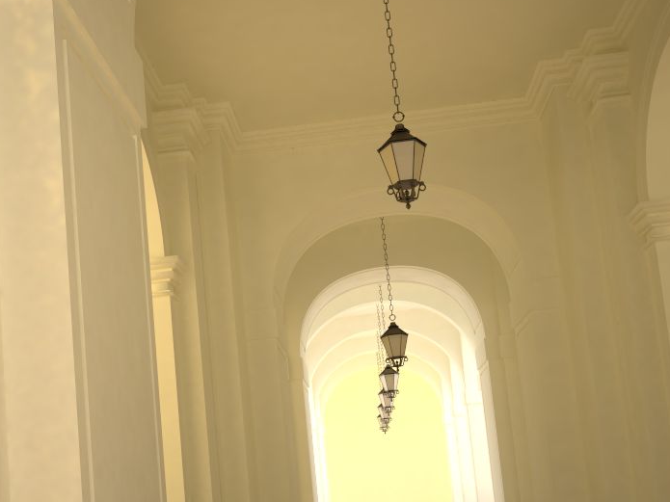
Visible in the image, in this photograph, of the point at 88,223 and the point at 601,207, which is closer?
the point at 88,223

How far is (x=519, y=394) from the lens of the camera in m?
16.0

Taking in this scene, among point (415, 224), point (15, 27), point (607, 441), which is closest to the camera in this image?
point (15, 27)

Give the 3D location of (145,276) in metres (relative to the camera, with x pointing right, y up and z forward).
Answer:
(-1.09, -0.14, 4.85)

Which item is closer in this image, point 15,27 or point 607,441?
point 15,27

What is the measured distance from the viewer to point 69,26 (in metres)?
4.05

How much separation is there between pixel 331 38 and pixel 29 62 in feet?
23.1

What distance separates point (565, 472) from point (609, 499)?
3.63 ft

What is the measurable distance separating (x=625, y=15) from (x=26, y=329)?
9.10m

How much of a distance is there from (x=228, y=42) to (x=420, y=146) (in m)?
2.94

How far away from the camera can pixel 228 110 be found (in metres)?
11.8

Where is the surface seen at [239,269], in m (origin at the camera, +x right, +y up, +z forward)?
(-1.37, -0.27, 12.19)

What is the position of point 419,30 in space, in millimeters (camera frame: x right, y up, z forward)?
(984, 2543, 10584)

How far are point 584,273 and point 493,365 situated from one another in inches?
218

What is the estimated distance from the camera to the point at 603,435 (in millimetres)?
10468

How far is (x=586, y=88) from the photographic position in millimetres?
11149

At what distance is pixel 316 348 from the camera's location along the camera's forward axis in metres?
25.7

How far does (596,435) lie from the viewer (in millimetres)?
10673

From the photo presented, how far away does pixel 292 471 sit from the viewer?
479 inches

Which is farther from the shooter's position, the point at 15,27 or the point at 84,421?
the point at 15,27

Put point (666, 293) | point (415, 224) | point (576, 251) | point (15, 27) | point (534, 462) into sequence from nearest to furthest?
1. point (15, 27)
2. point (666, 293)
3. point (576, 251)
4. point (534, 462)
5. point (415, 224)

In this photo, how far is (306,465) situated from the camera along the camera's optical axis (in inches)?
624

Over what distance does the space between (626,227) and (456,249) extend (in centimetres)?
661
